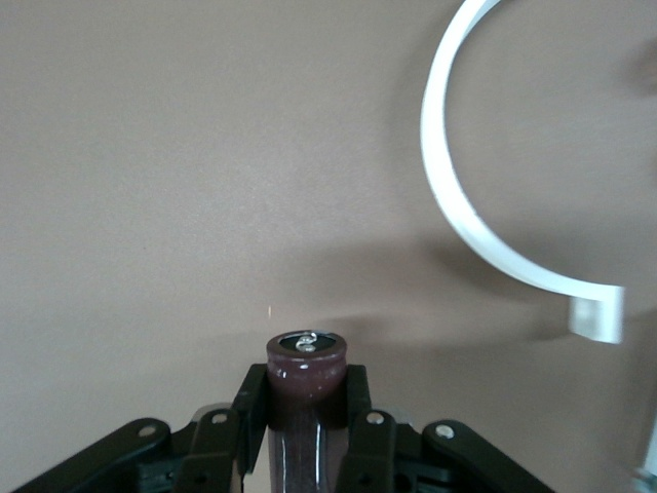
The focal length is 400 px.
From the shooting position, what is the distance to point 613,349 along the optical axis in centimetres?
19.3

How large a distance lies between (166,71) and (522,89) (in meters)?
0.183

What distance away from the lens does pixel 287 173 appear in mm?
207

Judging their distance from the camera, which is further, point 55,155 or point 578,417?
point 55,155

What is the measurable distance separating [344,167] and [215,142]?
2.77 inches

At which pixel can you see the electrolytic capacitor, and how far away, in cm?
[307,382], 13.1 cm

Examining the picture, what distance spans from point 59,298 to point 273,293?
0.125 m

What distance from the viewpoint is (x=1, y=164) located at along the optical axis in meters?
0.224

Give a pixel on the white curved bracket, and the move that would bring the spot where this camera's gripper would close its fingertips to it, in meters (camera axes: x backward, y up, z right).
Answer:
(462, 195), offset (-0.011, 0.087, 0.068)

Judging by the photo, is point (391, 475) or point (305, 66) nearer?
point (391, 475)

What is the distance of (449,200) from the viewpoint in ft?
0.582

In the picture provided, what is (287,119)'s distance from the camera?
0.205 m

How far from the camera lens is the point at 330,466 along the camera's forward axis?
134 millimetres

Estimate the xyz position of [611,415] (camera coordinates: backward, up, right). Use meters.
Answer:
(-0.195, -0.081, 0.138)

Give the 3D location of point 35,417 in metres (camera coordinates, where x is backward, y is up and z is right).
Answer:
(-0.230, -0.097, -0.173)

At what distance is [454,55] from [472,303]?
12.3cm

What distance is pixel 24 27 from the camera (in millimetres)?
219

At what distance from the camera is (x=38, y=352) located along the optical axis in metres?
0.228

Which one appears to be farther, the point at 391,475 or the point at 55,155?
the point at 55,155
